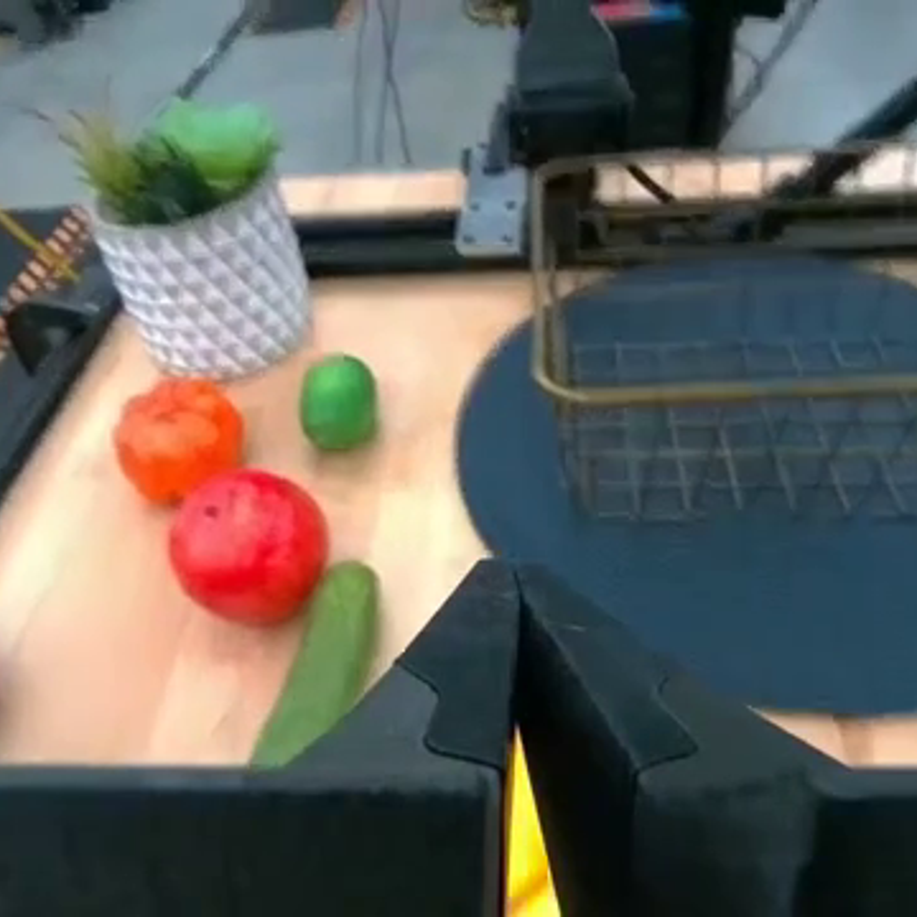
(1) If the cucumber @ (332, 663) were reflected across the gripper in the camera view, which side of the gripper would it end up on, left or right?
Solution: right
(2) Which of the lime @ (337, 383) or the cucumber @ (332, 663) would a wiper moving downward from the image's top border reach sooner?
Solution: the lime
